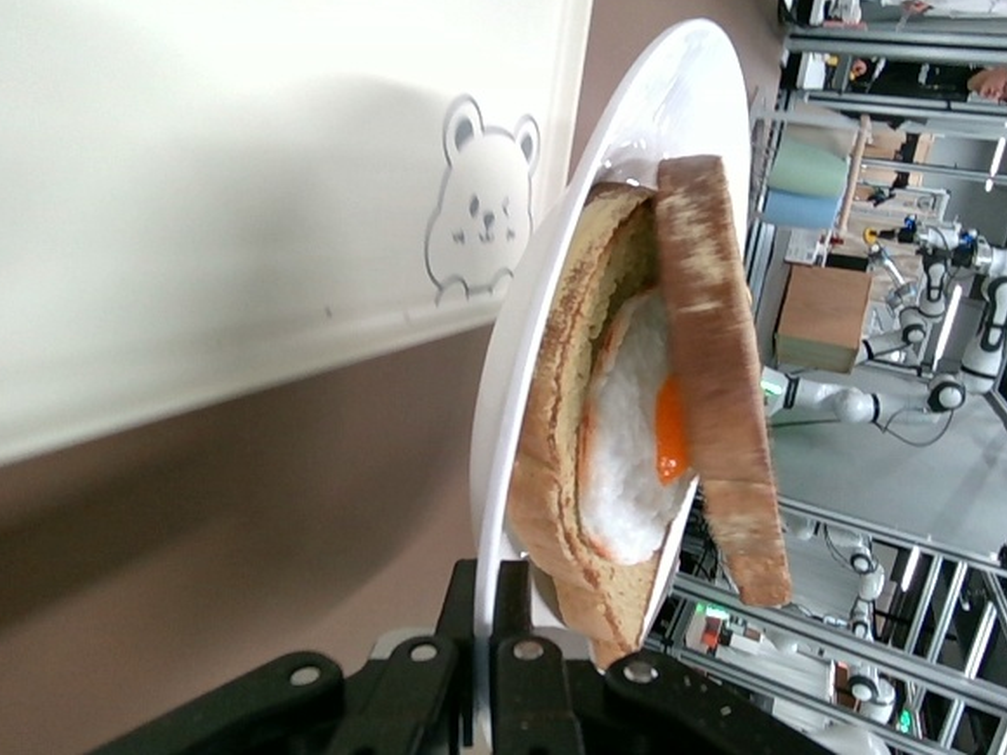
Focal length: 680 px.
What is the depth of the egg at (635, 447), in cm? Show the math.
Real span ≈ 7.6 cm
Endpoints: (635, 295), (635, 563)
Span in pixels = 563 − 295 = 268 px
Distance = focal length × real span ÷ span in pixels = 680 × 7.6 ÷ 268 = 19.3 cm
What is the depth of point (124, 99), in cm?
17.3
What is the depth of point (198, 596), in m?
0.236
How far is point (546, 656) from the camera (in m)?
0.116
